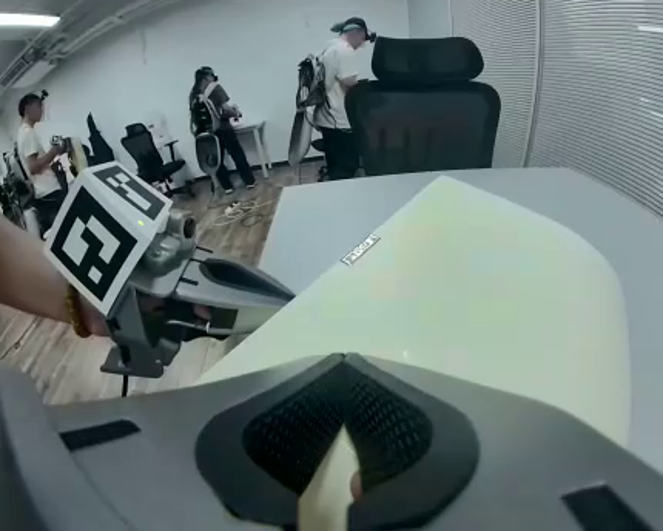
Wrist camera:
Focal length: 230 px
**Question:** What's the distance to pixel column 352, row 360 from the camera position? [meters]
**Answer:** 0.10 m

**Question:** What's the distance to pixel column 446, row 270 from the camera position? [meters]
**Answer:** 0.14 m

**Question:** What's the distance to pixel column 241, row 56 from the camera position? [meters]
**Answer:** 2.26 m

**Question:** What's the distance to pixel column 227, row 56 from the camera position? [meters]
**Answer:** 2.24 m

